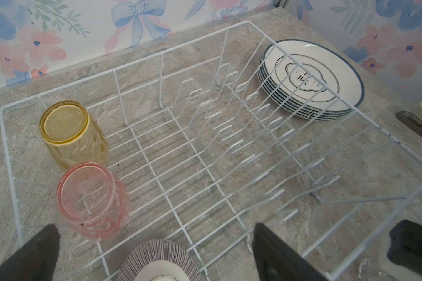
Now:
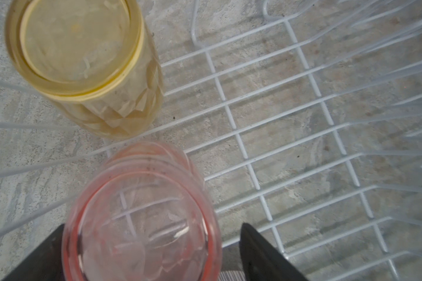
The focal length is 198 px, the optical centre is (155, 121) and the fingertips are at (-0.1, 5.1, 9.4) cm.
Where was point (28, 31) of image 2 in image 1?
[47, 124]
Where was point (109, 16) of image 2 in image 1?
[77, 116]
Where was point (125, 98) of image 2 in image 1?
[83, 144]
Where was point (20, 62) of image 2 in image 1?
[44, 134]
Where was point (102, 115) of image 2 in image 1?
[75, 154]
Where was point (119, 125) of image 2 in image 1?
[82, 160]
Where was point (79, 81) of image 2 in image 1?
[64, 137]
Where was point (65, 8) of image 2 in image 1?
[61, 115]
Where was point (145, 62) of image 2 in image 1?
[91, 130]
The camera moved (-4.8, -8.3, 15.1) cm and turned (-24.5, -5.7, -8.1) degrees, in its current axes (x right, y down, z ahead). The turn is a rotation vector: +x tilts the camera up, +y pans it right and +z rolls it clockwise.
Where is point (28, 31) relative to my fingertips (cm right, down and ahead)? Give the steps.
Match in image 1: (47, 124)
Lens distortion: small
Without the rotation = (47, 124) rotated by (24.5, 5.7, 8.1) degrees = (69, 21)
Disparity in x = 69 - 28 = 41 px
Pixels from centre = 69 - 155 = -86 px
Depth = (focal length * move right - pixels from centre * move ahead) / disparity = (198 * (-4.8) - (-86) * 15.1) / 41 = (-950.4 - (-1298.6)) / 41 = 348.2 / 41 = 8.5 cm
Right of the camera ≈ -5.5 cm
Down from the camera ≈ -3.6 cm
From the fingertips = (right, down, depth) - fingertips = (-5.5, -3.6, 8.5) - (-0.1, 5.1, 9.4) = (-5.4, -8.7, -0.9) cm
Between the fingers? no
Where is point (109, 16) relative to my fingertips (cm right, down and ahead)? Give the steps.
Match in image 1: (77, 116)
Lens distortion: small, but non-square pixels can throw off triangulation
Depth by eye ≈ 9.2 cm
Right of the camera ≈ -2.1 cm
Down from the camera ≈ -4.5 cm
From the fingertips = (right, down, depth) - fingertips = (-2.1, -4.5, 9.2) - (-0.1, 5.1, 9.4) = (-2.0, -9.6, -0.2) cm
Between the fingers? no
